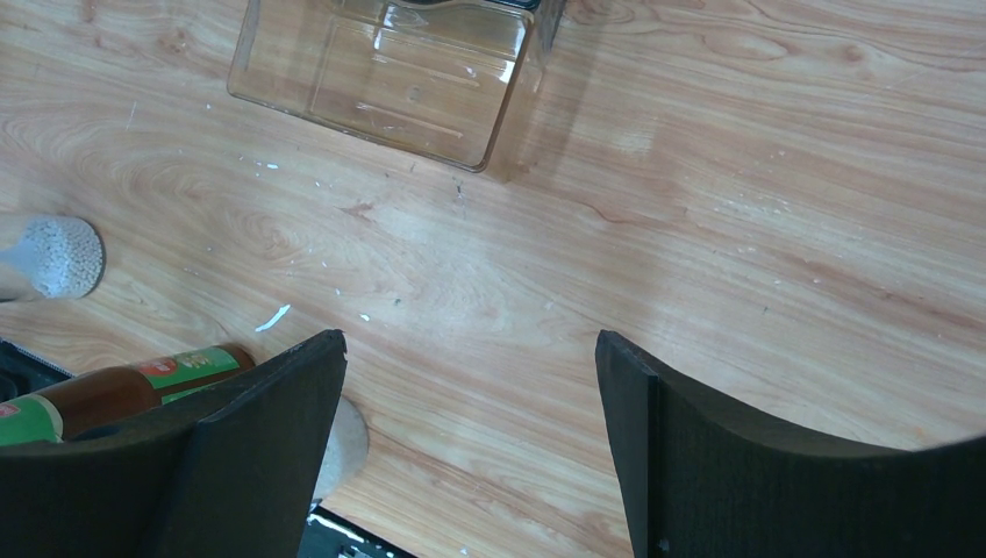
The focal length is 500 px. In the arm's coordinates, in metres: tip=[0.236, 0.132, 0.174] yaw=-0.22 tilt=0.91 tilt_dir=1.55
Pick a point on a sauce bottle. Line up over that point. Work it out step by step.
Sauce bottle: pixel (111, 394)
Where the gripper would land: (542, 313)
Error right in the image ~ -0.209 m
Error up in the image ~ -0.041 m
Image right, in the arm's axes = (cos(yaw), sin(yaw)) = (cos(-0.22), sin(-0.22)) = (0.976, -0.218)
Image up, in the arm's axes = (-sin(yaw), cos(yaw)) = (0.218, 0.976)
Move = error right * image right + error up * image up = -0.209 * (0.976, -0.218) + (-0.041) * (0.218, 0.976) = (-0.213, 0.006) m
Target = tip + move = (0.236, 0.132) + (-0.213, 0.006) = (0.023, 0.138) m
Distance to move = sqrt((-0.213)**2 + 0.006**2) = 0.213 m
Lined up to begin with (within 0.02 m)? 0.213 >= 0.02, so no
